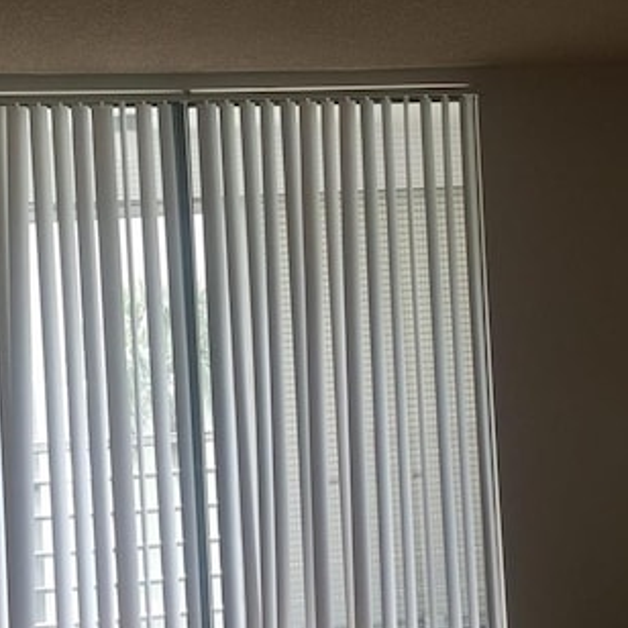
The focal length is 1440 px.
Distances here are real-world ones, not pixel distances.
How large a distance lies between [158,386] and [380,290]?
3.05 feet

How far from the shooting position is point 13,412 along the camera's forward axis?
517 cm

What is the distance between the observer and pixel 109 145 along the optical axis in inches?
209

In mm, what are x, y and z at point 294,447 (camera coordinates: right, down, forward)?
(-73, 505, 5446)

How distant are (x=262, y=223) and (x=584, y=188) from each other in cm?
132

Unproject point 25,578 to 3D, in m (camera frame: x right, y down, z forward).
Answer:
(-1.03, 0.95, 5.15)

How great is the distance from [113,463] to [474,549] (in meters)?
1.43

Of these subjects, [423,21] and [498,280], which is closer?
[423,21]

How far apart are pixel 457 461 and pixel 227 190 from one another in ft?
4.46

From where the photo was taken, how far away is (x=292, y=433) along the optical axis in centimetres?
545

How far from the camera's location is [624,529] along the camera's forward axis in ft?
18.9

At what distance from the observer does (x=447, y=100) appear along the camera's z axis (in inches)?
222

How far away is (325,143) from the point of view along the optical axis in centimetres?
548

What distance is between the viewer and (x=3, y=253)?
520 cm

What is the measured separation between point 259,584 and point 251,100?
181 cm

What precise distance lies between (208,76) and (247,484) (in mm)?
1531

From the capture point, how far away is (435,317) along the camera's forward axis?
556 centimetres

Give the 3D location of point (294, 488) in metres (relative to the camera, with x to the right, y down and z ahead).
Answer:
(-0.07, 0.66, 5.45)

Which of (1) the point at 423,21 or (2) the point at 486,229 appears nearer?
(1) the point at 423,21

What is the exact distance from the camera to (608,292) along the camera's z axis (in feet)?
18.9
